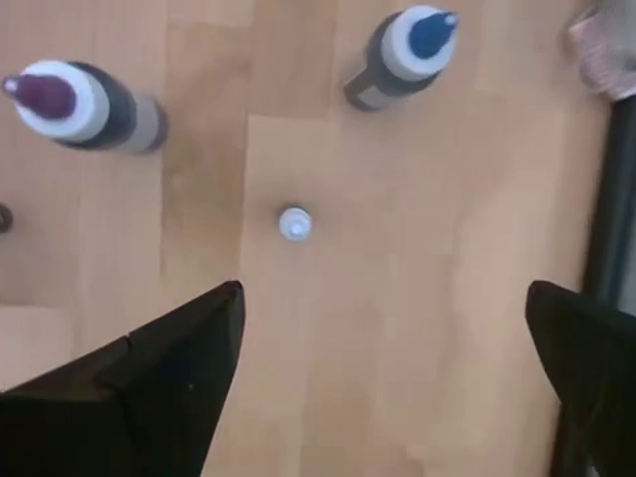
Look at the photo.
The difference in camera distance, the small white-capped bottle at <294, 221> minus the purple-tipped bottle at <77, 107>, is 8.2 centimetres.
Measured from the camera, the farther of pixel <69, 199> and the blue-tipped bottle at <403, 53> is pixel <69, 199>.
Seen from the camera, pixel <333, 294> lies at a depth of 27.9 centimetres.
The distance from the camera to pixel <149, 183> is 25.7 centimetres.
